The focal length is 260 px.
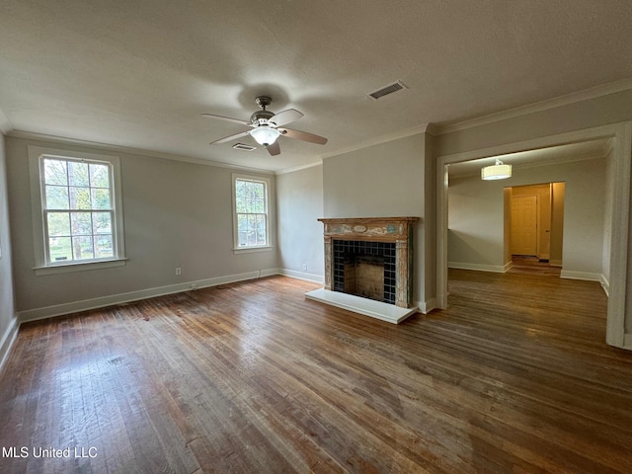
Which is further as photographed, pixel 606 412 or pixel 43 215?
pixel 43 215

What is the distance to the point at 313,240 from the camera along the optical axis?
5.62 metres

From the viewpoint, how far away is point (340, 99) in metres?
2.65

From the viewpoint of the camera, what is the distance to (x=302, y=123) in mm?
3346

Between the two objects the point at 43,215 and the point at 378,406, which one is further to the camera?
the point at 43,215

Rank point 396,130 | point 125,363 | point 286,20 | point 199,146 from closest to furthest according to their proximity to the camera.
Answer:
point 286,20 → point 125,363 → point 396,130 → point 199,146

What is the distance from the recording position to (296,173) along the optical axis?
19.4ft

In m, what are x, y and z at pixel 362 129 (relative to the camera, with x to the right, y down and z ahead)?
(0.66, -1.50, 3.56)

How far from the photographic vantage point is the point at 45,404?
190cm

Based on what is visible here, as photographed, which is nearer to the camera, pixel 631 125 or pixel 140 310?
pixel 631 125

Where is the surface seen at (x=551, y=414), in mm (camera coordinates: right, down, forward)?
(1585, 1193, 1717)

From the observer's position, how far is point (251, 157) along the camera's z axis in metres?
5.00

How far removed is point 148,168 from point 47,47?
293cm

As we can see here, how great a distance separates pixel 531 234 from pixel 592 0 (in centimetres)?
869

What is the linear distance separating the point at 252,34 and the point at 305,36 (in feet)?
1.18

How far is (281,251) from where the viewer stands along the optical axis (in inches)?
254

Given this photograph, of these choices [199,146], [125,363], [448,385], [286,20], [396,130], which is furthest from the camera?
[199,146]

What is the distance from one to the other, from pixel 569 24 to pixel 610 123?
4.98 feet

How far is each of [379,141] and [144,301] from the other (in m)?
4.70

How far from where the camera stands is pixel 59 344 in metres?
2.86

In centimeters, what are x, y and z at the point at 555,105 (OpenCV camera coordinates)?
(255, -141, 272)

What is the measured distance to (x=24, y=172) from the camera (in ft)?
11.5

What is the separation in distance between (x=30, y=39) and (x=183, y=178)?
3.31 meters
